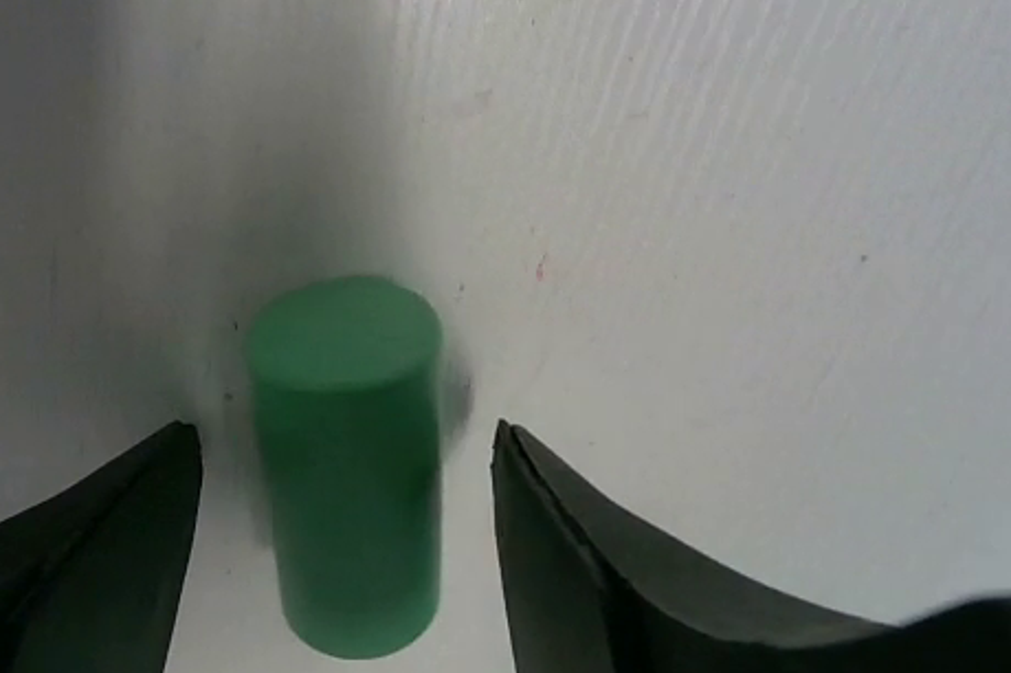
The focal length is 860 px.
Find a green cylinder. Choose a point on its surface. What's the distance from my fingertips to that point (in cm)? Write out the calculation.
Where the fingertips would meet: pixel (342, 434), depth: about 14.9 cm
Green cylinder: pixel (346, 348), depth: about 12.2 cm
Forward = object depth - fingertip depth = 12.2 - 14.9 = -2.7 cm
Right of the fingertips: about 0.2 cm
Down from the fingertips: about -1.5 cm
Total distance = sqrt(forward^2 + right^2 + down^2) = sqrt((-2.7)^2 + 0.2^2 + (-1.5)^2) = 3.1 cm
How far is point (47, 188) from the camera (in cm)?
11.9
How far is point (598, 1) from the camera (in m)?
0.12
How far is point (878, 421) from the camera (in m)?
0.19
